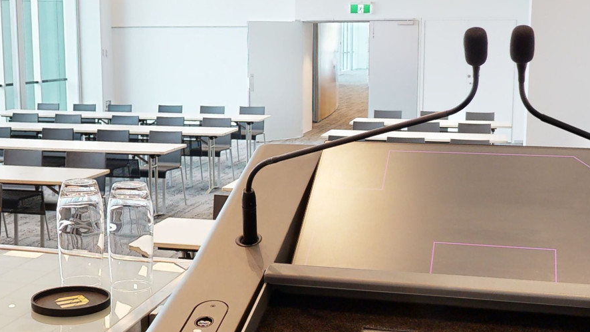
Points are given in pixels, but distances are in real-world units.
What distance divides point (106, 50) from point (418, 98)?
18.1ft

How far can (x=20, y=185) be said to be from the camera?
221 inches

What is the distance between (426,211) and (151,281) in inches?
44.7

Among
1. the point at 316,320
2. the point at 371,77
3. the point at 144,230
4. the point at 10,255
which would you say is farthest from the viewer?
the point at 371,77

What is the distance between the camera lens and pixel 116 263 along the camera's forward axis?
2104 millimetres

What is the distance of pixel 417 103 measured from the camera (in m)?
12.5

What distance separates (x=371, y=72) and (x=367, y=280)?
11.8 m

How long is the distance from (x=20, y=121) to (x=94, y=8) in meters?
4.21

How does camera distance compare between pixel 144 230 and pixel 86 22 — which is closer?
pixel 144 230

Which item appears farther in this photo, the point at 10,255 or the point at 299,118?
the point at 299,118

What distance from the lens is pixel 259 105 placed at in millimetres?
13413

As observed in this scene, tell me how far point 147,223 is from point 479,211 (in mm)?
1001

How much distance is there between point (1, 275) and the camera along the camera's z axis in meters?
2.11

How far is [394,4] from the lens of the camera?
40.5ft

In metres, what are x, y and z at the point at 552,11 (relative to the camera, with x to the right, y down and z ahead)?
(1.82, -1.09, 5.58)

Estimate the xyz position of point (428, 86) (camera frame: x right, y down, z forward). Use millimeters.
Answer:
(2106, -1261, 12428)

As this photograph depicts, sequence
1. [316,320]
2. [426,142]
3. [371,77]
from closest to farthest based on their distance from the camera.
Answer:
[316,320] < [426,142] < [371,77]

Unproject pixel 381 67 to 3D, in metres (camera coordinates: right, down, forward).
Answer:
(1.37, -1.57, 12.53)

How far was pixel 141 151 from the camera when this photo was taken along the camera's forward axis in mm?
6487

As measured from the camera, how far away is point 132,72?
1404 centimetres

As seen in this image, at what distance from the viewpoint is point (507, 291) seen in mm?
886

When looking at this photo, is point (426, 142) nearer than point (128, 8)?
Yes

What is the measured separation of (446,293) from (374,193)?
24 centimetres
